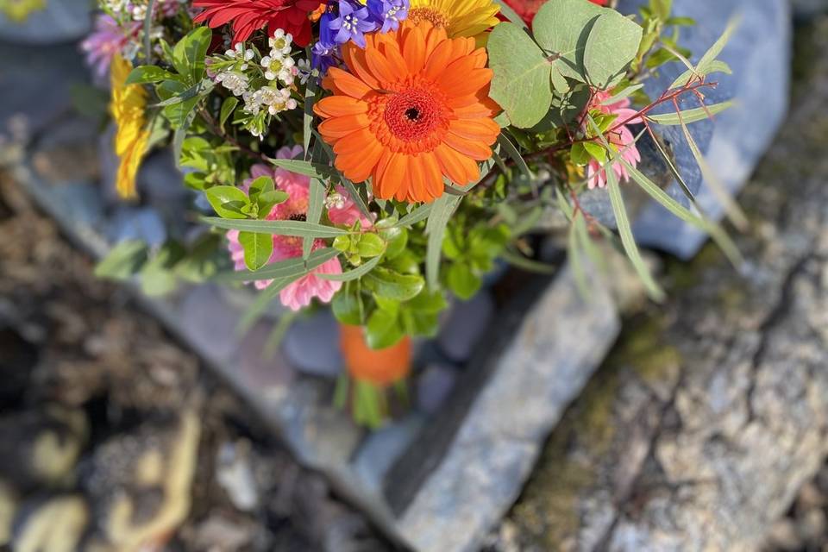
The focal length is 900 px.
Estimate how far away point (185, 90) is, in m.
0.49
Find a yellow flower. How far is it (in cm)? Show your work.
Position in the image: (127, 126)
Endpoints: (123, 59), (130, 197)
Apparent size = √((130 - 123)² + (197 - 59)²) = 138 px
Physical size ≈ 8.3 cm
Depth = focal length × physical size / apparent size = 900 × 8.3 / 138 = 54.1 cm
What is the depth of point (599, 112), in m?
0.48
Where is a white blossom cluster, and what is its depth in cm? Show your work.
Position in the image: (260, 78)
Endpoints: (259, 137), (276, 29)
Apparent size = √((276 - 259)² + (137 - 29)²) = 109 px
Physical size ≈ 5.6 cm
Depth = focal length × physical size / apparent size = 900 × 5.6 / 109 = 46.2 cm
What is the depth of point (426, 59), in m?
0.45
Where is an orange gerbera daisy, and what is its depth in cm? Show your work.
Position in the image: (410, 111)
Endpoints: (335, 151), (490, 70)
Apparent size = √((490 - 335)² + (151 - 70)²) = 175 px
Physical size ≈ 8.9 cm
Depth = focal length × physical size / apparent size = 900 × 8.9 / 175 = 45.8 cm
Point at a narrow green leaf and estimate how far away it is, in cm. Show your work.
Position in the image: (626, 225)
Endpoints: (588, 115), (655, 299)
Apparent size = √((655 - 588)² + (299 - 115)²) = 196 px
Physical size ≈ 11.1 cm
Depth = focal length × physical size / apparent size = 900 × 11.1 / 196 = 51.0 cm
